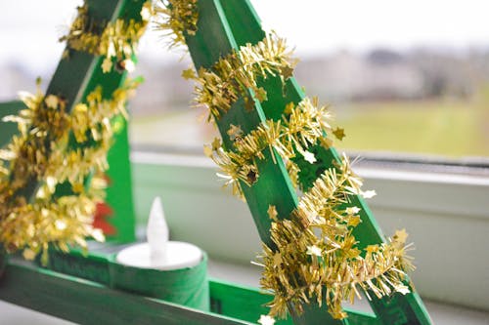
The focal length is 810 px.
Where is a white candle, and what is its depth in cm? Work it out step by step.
Pixel: (159, 247)
Opposite edges: (120, 251), (201, 255)
Span in pixels = √((201 - 120)² + (255 - 251)²) = 81 px
Actual span ≈ 3.8 cm
Depth = focal length × actual span / span in pixels = 810 × 3.8 / 81 = 38.0 cm
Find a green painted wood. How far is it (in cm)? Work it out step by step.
Pixel: (325, 161)
Opposite edges: (231, 3), (413, 322)
Span in pixels = √((413 - 231)² + (322 - 3)²) = 367 px
Actual span ≈ 15.5 cm
Depth = focal length × actual span / span in pixels = 810 × 15.5 / 367 = 34.2 cm
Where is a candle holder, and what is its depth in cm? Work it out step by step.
Pixel: (164, 282)
Opposite edges: (110, 274), (208, 289)
Span in pixels = √((208 - 110)² + (289 - 274)²) = 99 px
Actual span ≈ 4.5 cm
Depth = focal length × actual span / span in pixels = 810 × 4.5 / 99 = 36.8 cm
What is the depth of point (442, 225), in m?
0.426
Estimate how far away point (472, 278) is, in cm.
41.8
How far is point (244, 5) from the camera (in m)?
0.346
